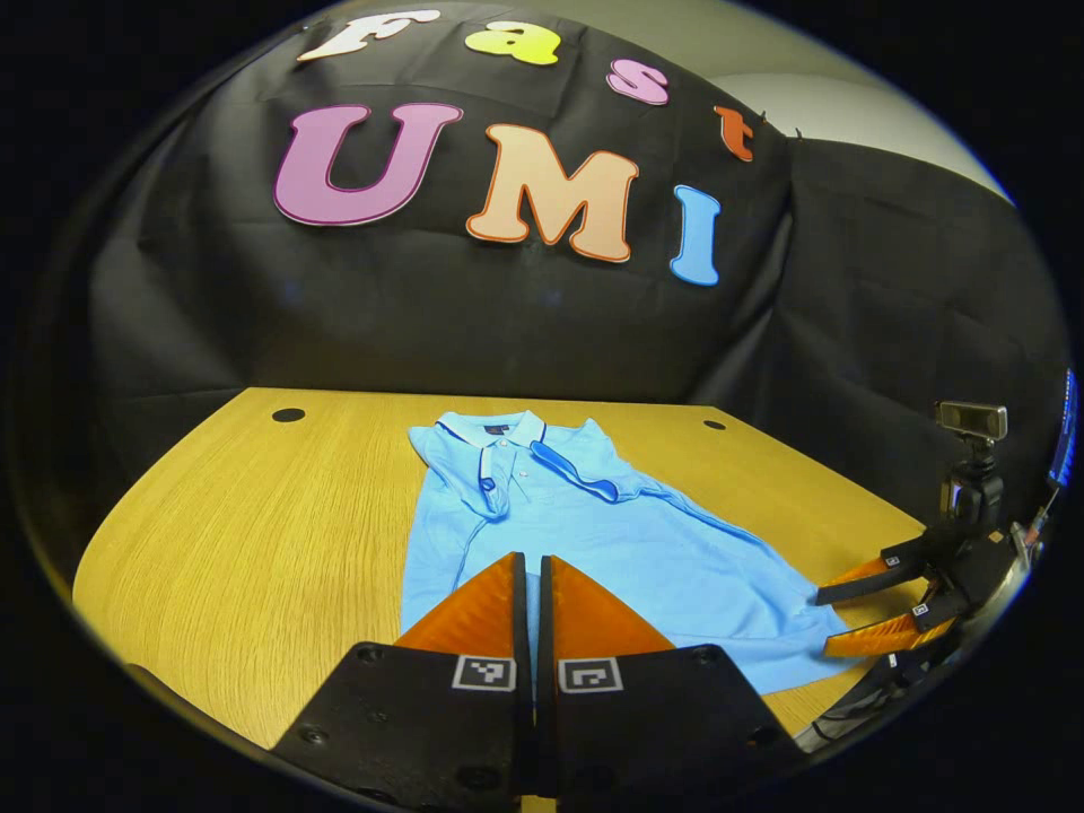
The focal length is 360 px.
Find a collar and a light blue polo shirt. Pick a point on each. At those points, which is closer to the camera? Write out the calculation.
Collar: pixel (525, 427), depth ≈ 50.2 cm
Light blue polo shirt: pixel (535, 492), depth ≈ 36.2 cm
Compare the depths: 36.2 < 50.2
Closer to the camera: light blue polo shirt
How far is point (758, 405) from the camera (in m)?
0.773
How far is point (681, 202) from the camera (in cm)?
60.1
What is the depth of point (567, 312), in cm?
65.1
